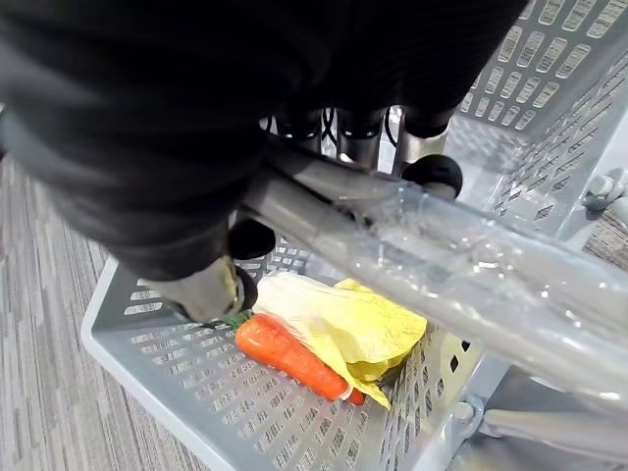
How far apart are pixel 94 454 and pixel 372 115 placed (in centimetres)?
75.5

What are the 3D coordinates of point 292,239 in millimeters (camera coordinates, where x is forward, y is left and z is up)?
(79, 4, 2)

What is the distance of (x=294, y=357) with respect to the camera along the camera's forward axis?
323mm

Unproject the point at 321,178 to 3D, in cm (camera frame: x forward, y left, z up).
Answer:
(7.7, -0.4, 1.8)

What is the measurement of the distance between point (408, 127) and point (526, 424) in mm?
115

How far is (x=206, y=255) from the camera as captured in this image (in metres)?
0.07

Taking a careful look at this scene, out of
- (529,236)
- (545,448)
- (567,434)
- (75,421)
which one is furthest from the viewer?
(75,421)

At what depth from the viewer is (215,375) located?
27.2cm

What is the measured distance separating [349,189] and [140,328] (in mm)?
286

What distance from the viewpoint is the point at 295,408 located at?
0.28 metres

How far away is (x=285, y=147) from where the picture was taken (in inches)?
3.23

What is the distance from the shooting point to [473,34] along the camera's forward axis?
6.5 cm

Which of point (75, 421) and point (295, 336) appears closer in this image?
point (295, 336)

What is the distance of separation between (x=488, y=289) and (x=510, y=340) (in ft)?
0.04

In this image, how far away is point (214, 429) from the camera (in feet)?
0.72

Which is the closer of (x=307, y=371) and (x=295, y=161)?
(x=295, y=161)

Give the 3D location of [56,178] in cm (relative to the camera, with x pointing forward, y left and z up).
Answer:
(5.1, 4.3, 1.2)

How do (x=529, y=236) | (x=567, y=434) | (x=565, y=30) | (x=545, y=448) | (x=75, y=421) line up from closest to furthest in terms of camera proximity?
(x=529, y=236) → (x=567, y=434) → (x=545, y=448) → (x=565, y=30) → (x=75, y=421)

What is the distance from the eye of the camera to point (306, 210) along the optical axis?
0.246 ft

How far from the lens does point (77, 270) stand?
748 mm

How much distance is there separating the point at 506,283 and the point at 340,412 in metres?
0.29

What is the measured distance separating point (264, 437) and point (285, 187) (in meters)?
0.23
